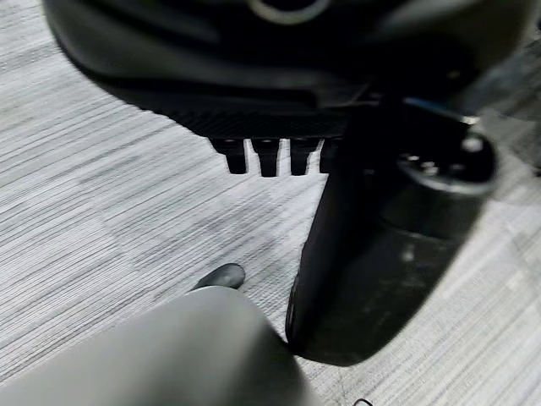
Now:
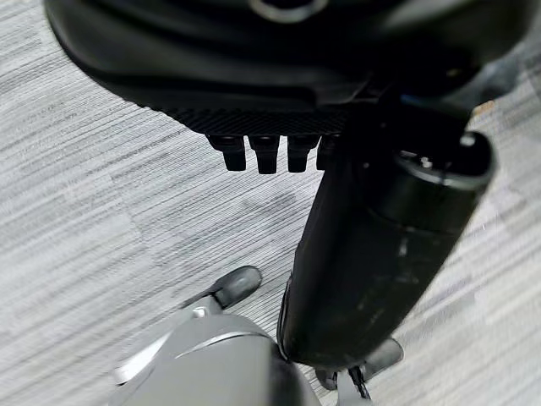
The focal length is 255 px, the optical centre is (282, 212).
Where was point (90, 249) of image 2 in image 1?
[59, 259]
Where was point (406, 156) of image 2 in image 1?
on the gripper
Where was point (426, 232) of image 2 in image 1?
on the gripper
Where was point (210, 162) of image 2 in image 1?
[184, 165]
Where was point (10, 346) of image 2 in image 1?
out of view
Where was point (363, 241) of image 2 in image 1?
on the gripper
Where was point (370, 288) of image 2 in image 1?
on the gripper
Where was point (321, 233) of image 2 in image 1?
on the gripper
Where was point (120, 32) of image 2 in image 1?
on the gripper
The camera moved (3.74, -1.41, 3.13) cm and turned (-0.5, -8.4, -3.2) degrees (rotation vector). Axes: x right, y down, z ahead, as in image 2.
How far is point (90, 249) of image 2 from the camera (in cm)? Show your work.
Same point in image 1: (59, 259)
Lens distortion: small
With the camera's turn undone = (59, 259) rotated by (0.5, 8.4, 3.2) degrees = (116, 242)
Parallax in x = 116 − 90 = 26 px
Pixels from centre = 116 − 282 = -166 px
Depth = (focal length × move right − pixels from centre × move ahead) / parallax = (255 × 3.74 − (-166) × 3.13) / 26 = (953.7 − (-519.58)) / 26 = 1473.28 / 26 = 56.7 cm
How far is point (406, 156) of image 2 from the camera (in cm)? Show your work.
Same point in image 1: it moves with the camera, so can't triangulate
Depth by eye ≈ 5.6 cm
